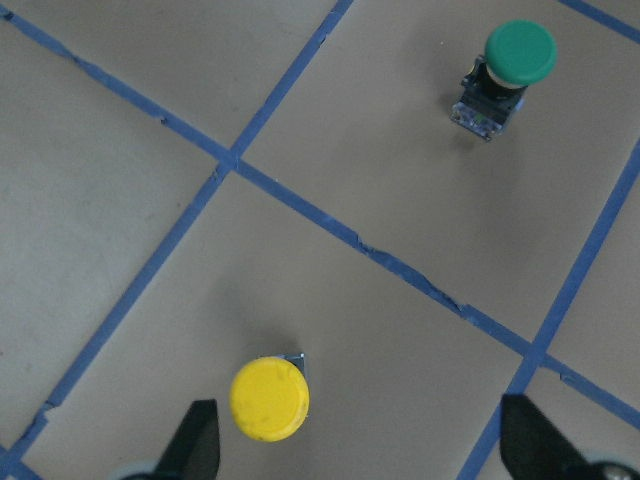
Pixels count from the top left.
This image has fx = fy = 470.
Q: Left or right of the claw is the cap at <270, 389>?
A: Left, that's it.
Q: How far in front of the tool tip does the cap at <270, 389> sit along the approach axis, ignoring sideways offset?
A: 5.7 cm ahead.
